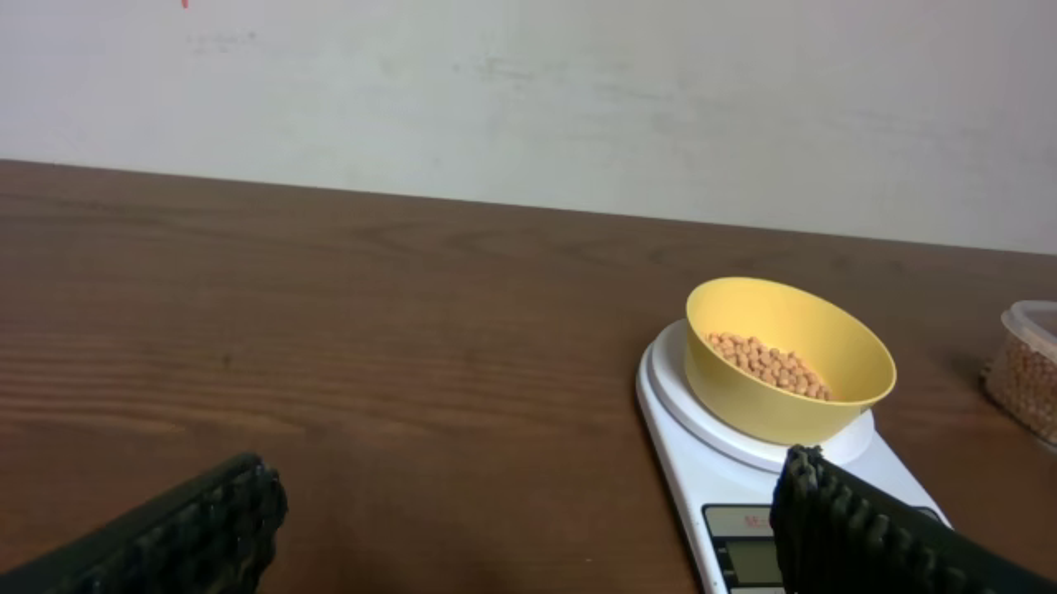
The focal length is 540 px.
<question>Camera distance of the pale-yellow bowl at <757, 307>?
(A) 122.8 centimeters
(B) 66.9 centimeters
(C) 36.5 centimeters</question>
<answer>(C)</answer>
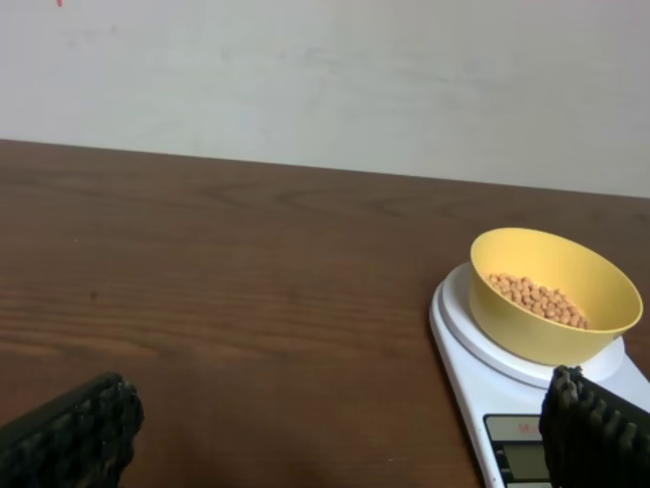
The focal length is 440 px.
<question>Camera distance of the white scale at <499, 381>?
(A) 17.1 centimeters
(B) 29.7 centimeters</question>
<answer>(B)</answer>
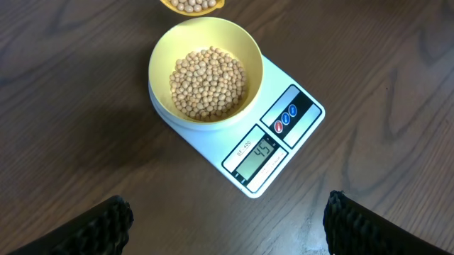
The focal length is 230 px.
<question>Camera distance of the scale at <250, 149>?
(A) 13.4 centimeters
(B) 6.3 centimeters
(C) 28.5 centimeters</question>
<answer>(C)</answer>
